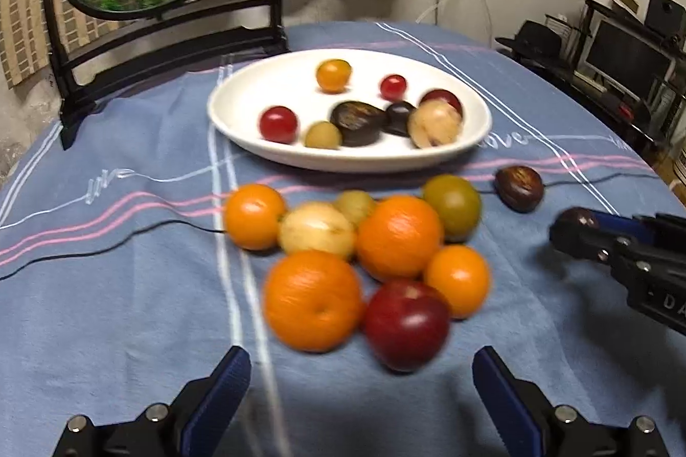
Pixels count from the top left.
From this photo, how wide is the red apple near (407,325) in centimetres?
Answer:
3.7 centimeters
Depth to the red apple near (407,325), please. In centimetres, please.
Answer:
11.8 centimeters
